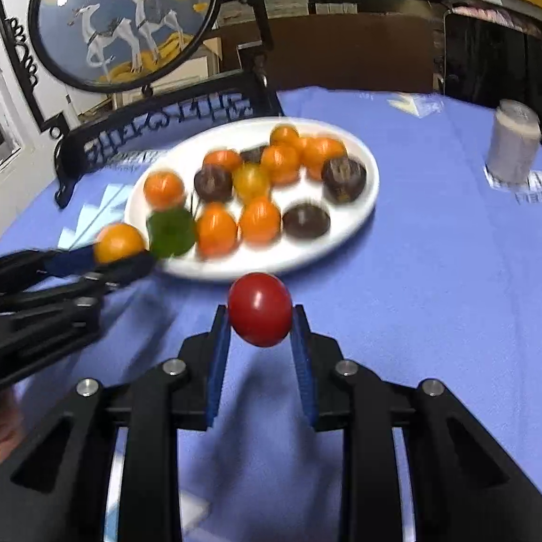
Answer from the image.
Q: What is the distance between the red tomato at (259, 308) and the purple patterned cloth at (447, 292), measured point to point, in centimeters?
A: Roughly 16 cm in a straight line.
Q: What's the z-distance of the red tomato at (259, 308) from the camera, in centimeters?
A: The camera is 11 cm from the red tomato at (259, 308).
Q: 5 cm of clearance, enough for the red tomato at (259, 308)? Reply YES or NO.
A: YES
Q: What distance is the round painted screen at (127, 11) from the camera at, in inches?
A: It's about 11 in away.
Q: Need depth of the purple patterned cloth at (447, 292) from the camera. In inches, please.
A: Somewhere near 7 in.
